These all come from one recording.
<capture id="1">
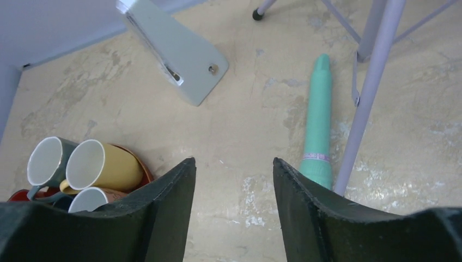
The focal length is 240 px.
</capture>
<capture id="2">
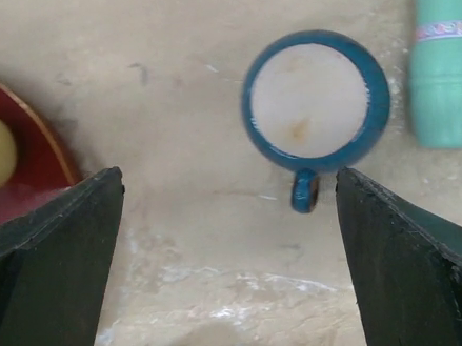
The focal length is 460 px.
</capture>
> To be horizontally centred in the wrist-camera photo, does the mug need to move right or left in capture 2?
left
